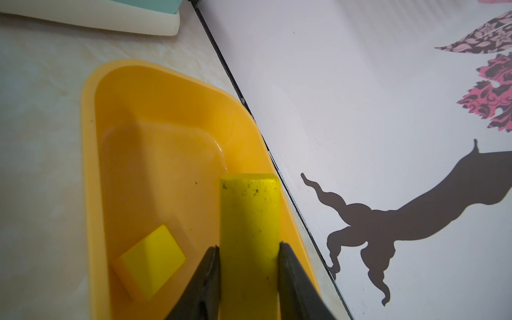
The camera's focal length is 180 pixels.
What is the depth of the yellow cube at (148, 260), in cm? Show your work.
Real size ≈ 3.0 cm
Endpoints: (136, 244), (164, 283)
Size in pixels = √((164 − 136)² + (283 − 244)²) = 48 px
Distance from the camera = focal length × real size ÷ size in pixels = 180 × 3.0 ÷ 48 = 11.2 cm
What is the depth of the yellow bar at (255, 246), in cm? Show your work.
Real size ≈ 2.8 cm
Endpoints: (219, 246), (278, 247)
Size in pixels = √((278 − 219)² + (247 − 246)²) = 59 px
Distance from the camera = focal length × real size ÷ size in pixels = 180 × 2.8 ÷ 59 = 8.5 cm
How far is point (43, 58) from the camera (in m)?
0.150
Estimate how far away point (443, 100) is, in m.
0.246
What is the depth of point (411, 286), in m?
0.306
